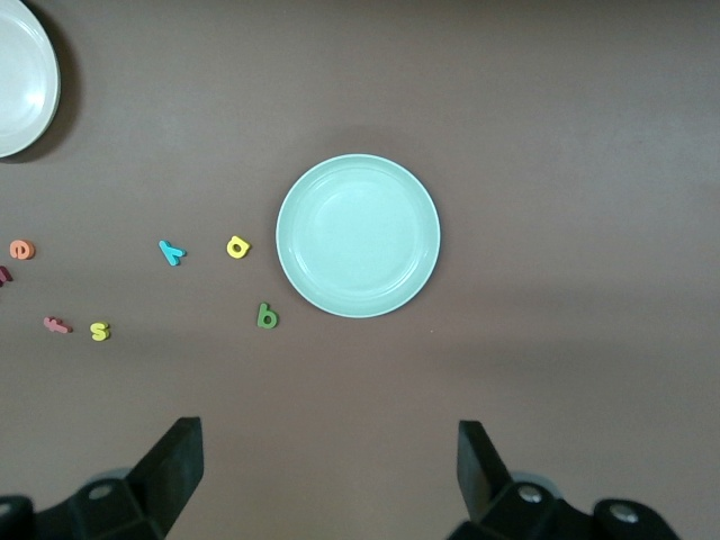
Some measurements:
Q: Camera distance of pixel (124,392)?
A: 601 mm.
Q: Estimate the distance between the camera and pixel (156,307).
A: 578 mm.
Q: Say the depth of pixel (213,325).
A: 580 mm.
Q: Let me know the depth of the green plate at (358,235).
A: 546 mm.
Q: Distance from pixel (342,109) to the green plate at (358,235)?
A: 154 mm.
Q: depth from camera for pixel (564,411)
A: 584 mm.
Q: What's the depth of pixel (51,383) in this frame?
A: 602 mm.
